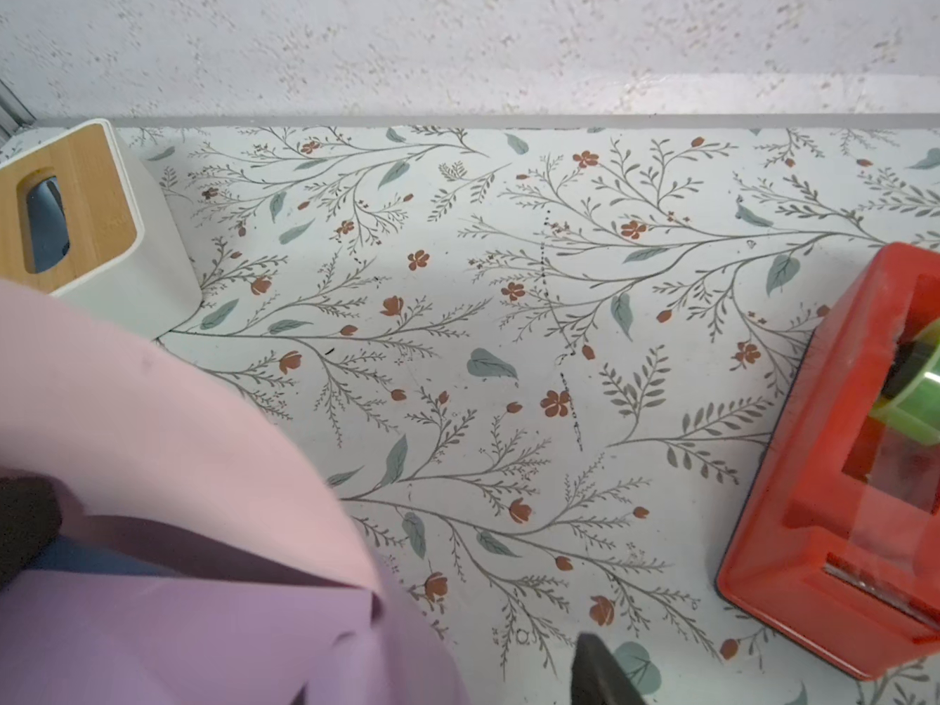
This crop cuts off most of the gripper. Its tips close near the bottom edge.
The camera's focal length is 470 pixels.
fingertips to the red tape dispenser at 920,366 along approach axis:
3.7 in.
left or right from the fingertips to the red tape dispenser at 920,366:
Right.
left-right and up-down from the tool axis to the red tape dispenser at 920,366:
Right 6.4 in, up 0.8 in.
